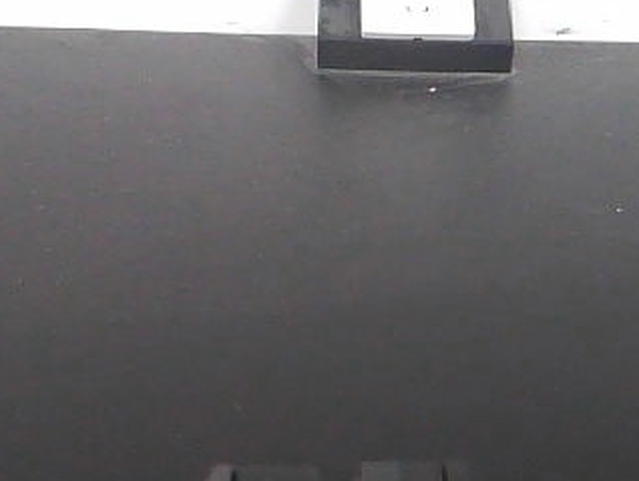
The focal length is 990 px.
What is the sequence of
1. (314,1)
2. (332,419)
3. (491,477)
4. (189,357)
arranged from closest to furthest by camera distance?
(491,477)
(332,419)
(189,357)
(314,1)

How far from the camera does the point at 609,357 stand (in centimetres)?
41.5

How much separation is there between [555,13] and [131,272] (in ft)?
1.620

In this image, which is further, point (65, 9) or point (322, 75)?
point (65, 9)

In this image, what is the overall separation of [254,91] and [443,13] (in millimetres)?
161

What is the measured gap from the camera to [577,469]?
349 millimetres

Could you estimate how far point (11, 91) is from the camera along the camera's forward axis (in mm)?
690

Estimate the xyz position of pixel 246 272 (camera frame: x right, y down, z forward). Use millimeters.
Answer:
(-35, 15, 474)

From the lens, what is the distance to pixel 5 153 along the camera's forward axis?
0.595 m

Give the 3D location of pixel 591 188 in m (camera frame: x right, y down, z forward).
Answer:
(0.157, -0.030, 0.570)

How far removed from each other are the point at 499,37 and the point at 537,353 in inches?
15.13

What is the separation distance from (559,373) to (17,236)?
0.275 m

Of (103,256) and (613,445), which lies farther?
(103,256)

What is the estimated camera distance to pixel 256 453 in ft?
1.161

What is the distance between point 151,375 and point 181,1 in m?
0.494

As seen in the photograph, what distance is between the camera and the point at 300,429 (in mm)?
367

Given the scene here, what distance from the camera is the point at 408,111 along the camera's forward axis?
0.677 m

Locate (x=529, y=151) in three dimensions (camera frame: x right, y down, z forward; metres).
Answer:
(0.131, -0.055, 0.616)

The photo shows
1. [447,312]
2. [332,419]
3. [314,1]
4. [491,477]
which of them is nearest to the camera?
[491,477]

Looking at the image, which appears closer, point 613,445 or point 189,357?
point 613,445

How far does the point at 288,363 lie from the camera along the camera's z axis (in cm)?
40.6

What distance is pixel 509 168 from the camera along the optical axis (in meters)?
0.596

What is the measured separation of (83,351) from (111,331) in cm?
1.8
